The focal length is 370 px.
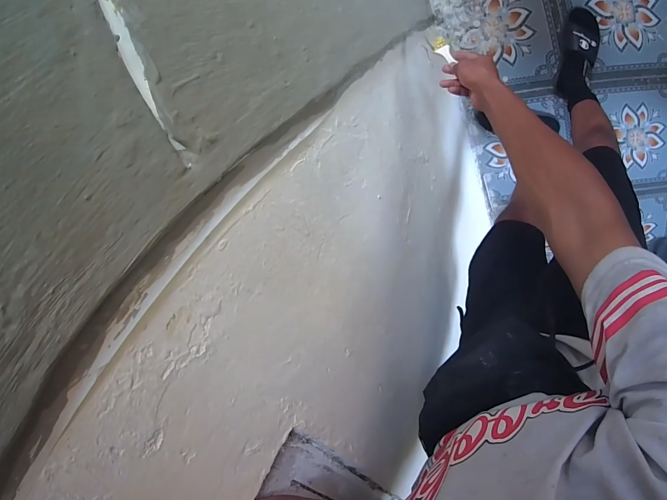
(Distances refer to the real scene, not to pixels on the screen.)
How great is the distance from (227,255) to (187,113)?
0.105 m

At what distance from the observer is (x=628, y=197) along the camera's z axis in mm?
429

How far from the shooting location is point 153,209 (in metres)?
0.200

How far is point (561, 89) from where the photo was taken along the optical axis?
32.36 inches

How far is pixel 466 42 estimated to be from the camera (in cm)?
86.8

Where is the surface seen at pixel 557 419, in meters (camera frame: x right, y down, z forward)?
(0.161, 0.131, 0.215)

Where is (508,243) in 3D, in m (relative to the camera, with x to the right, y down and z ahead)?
(0.326, -0.009, 0.635)

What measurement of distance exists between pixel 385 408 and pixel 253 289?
288mm

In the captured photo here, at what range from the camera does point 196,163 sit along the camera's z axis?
0.230 meters

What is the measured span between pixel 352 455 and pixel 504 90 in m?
0.495

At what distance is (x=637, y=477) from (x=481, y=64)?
52.9 cm

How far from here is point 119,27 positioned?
17.2 centimetres

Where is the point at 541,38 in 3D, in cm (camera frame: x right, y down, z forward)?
(56.3, -57.9, 76.9)

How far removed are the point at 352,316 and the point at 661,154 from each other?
3.829 feet

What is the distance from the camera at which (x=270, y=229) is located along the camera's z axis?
305 mm

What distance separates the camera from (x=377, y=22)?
19.67 inches

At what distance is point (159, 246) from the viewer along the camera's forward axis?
211 millimetres

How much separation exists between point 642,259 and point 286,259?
0.956 feet
